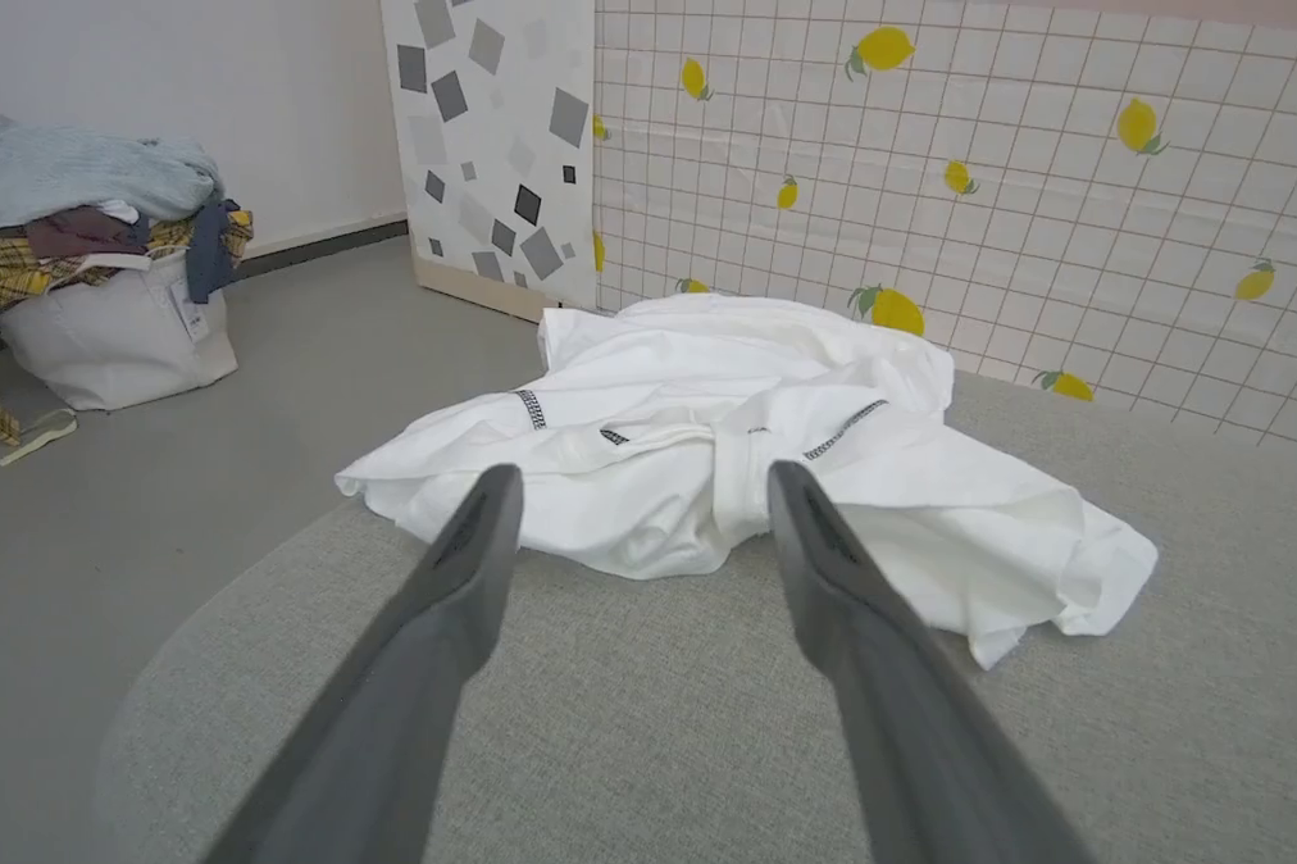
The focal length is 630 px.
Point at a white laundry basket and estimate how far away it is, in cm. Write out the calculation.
Pixel: (113, 341)
Edge pixels: (96, 255), (135, 403)
Size in pixels = √((135 − 96)² + (403 − 255)²) = 153 px
True size ≈ 26.8 cm
Distance = focal length × true size / size in pixels = 630 × 26.8 / 153 = 110.4 cm
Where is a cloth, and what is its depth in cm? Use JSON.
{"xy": [938, 510], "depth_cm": 24.0}
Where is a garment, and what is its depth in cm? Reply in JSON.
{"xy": [44, 171], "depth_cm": 94.9}
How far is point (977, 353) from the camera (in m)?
0.925
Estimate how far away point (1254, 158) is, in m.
0.669
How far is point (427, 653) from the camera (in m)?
0.075
